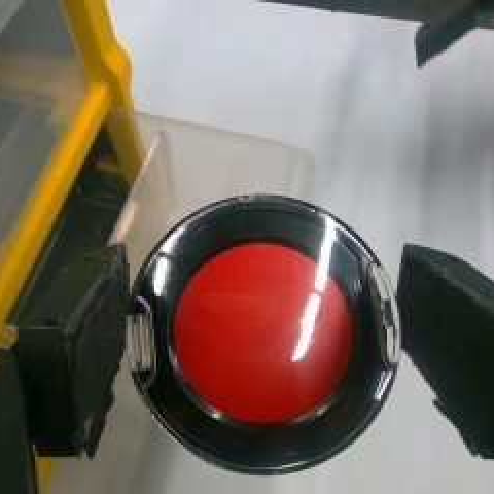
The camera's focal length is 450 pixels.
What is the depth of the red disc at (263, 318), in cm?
8.5
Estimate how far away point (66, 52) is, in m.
0.188
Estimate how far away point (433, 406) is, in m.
0.257
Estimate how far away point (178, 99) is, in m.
0.374
